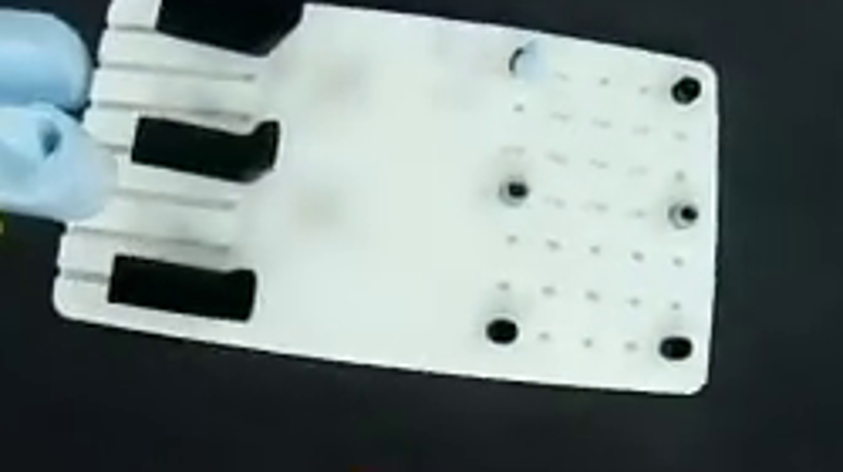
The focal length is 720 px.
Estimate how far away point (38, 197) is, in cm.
14.3
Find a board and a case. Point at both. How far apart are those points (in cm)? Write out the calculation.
Board: at (601, 190), depth: about 30.8 cm
Case: at (11, 126), depth: about 14.0 cm
Offset in the image plane: about 17.7 cm
Depth offset = 30.8 - 14.0 = 16.8 cm
Distance = sqrt(offset in the image plane^2 + depth offset^2) = sqrt(17.7^2 + 16.8^2) = 24.4 cm
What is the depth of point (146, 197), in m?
0.304
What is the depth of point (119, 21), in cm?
31.3
